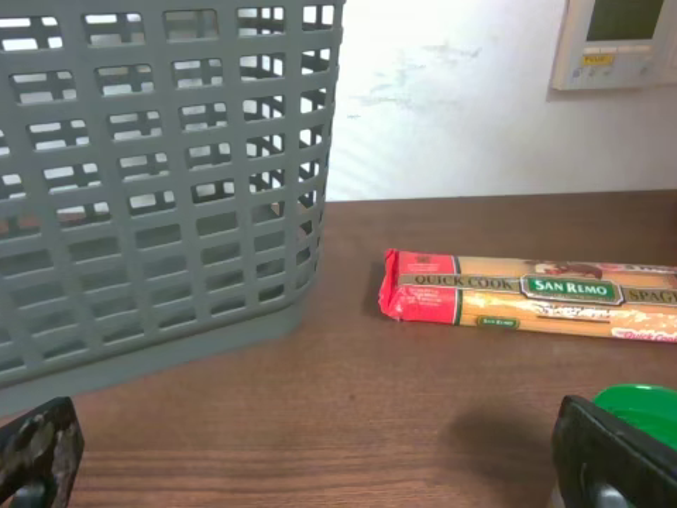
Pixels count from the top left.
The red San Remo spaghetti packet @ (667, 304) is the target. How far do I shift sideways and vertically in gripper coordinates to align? right by 27.5 cm, then down by 11.6 cm
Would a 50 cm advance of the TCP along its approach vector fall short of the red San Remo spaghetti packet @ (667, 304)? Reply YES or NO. NO
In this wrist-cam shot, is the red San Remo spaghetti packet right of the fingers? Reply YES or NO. YES
